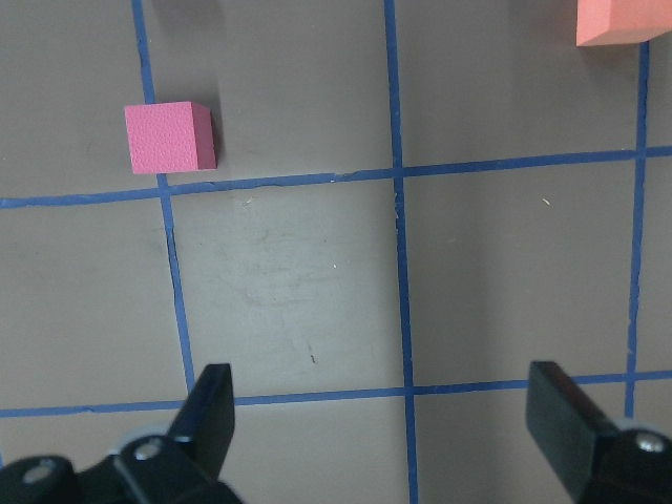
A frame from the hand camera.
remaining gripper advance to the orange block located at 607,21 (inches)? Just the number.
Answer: 11.8
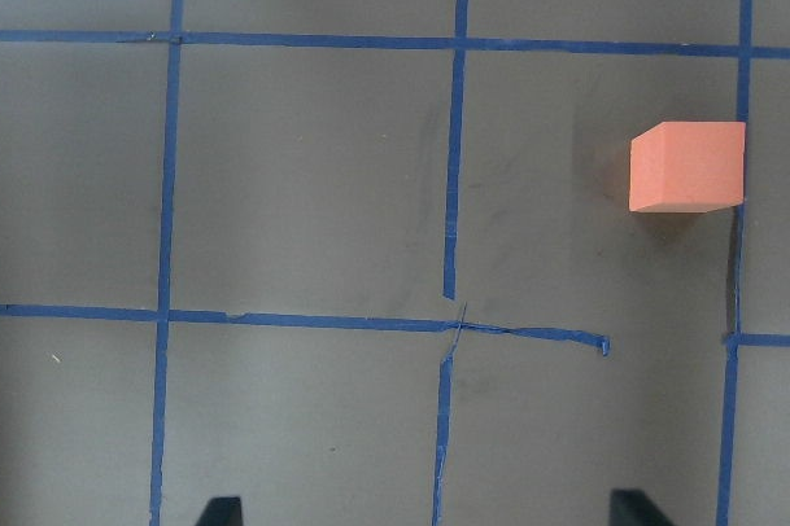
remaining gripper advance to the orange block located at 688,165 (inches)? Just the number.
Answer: 11.7
